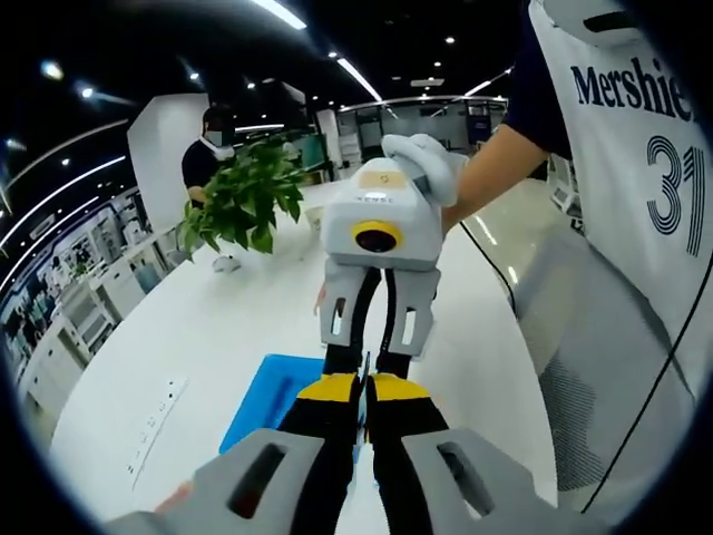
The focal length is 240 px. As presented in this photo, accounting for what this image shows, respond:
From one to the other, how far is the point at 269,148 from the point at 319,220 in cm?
29.8

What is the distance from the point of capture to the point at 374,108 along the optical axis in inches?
209.11

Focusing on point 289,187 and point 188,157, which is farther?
point 188,157

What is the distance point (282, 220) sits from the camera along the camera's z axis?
1.035m

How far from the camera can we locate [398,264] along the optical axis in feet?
0.502

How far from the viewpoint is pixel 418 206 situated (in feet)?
0.363

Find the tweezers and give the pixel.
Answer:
[362,392]

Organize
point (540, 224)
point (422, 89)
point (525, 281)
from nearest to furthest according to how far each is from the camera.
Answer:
point (525, 281) → point (540, 224) → point (422, 89)

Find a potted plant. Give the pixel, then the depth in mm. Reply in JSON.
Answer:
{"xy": [246, 201], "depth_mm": 463}

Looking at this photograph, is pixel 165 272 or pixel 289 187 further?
pixel 165 272

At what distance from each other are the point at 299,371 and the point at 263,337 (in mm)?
146

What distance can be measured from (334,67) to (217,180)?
186.26 inches

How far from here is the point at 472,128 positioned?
4.762 metres

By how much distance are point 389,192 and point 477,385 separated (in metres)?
0.269

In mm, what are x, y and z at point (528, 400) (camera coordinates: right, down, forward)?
(210, 164, 202)

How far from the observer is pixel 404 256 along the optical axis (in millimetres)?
141

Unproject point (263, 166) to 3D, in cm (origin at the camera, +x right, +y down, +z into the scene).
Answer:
(-25.4, -26.9, 53.9)

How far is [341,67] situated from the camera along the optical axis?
340.0 centimetres

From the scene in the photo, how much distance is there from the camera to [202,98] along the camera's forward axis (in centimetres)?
227.3
